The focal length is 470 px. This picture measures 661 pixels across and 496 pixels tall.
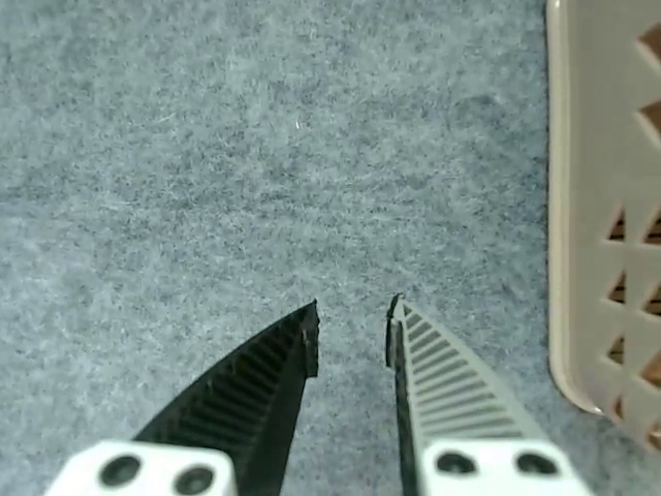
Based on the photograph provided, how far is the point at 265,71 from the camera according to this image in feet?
0.516

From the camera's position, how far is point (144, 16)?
6.23 inches

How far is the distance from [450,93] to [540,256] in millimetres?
62

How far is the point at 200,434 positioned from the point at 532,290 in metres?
0.117

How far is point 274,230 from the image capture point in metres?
0.157

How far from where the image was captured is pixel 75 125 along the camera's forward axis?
15.9cm

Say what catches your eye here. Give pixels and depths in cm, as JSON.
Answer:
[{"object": "basket wall", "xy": [604, 207], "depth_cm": 12.8}]

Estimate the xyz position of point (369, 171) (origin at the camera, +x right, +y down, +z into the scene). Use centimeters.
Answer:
(1.4, -2.5, 15.6)

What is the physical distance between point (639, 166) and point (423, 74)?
0.236 feet

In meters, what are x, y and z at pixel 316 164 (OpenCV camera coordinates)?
(-0.004, -0.027, 0.157)

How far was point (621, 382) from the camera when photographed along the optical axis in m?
0.122

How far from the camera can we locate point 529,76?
0.154 m

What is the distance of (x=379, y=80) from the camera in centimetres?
15.6

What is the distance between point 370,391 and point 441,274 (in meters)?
0.046

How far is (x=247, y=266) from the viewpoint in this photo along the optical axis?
15.8 cm
